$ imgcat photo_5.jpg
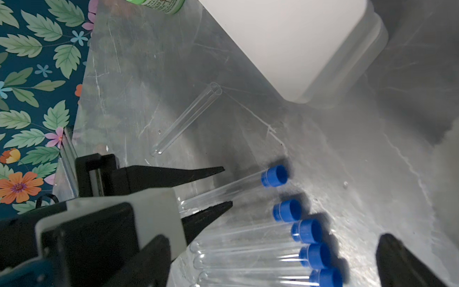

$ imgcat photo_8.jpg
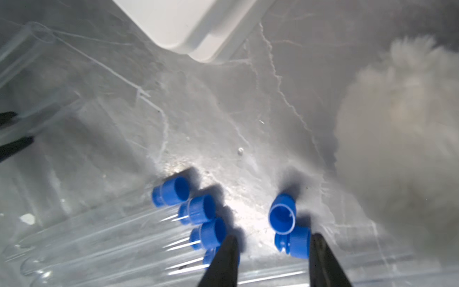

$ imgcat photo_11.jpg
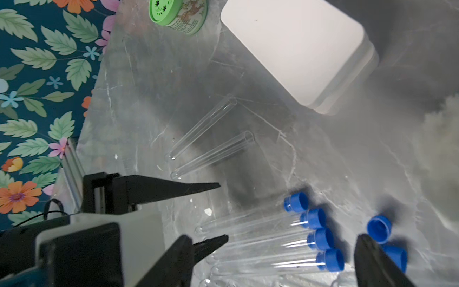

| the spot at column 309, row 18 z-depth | 16 centimetres |
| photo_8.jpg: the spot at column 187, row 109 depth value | 16 centimetres |
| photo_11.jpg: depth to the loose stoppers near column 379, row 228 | 17 centimetres |
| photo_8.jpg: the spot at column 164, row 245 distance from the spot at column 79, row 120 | 10 centimetres |
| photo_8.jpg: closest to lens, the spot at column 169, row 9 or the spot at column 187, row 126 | the spot at column 169, row 9 |
